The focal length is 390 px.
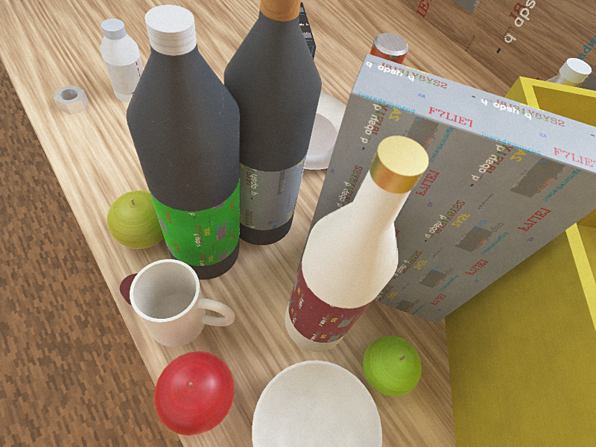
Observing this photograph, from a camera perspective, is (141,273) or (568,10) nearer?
(141,273)

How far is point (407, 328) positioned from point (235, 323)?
0.213 meters

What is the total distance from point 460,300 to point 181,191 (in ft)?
1.042

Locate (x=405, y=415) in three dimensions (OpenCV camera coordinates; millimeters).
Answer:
(120, 214, 432)

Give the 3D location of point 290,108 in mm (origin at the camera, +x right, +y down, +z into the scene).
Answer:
(-7, -97, 327)

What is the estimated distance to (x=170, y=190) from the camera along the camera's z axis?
33.0 cm

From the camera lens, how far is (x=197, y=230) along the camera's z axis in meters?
0.384

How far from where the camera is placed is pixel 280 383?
16.08 inches

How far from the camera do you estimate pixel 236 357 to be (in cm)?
44.1

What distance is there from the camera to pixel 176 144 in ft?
0.937

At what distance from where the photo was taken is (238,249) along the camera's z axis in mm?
502

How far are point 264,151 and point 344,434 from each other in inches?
12.00

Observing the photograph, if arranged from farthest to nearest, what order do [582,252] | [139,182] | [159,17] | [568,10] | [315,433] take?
[568,10] > [139,182] > [315,433] > [582,252] > [159,17]

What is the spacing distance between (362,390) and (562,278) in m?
0.216

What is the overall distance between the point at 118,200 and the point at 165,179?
17.2cm

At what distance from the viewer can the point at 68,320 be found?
51.27 inches

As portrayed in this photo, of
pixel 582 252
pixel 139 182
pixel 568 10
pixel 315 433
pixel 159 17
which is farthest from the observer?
pixel 568 10

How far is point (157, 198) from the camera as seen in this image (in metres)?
0.354

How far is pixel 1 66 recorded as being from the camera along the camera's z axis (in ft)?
6.155

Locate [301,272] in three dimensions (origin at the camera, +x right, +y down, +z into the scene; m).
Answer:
(0.003, 0.044, 0.348)

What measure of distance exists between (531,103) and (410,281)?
22.3cm

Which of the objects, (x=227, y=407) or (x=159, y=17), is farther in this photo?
(x=227, y=407)

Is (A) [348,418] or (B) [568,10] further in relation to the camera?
(B) [568,10]
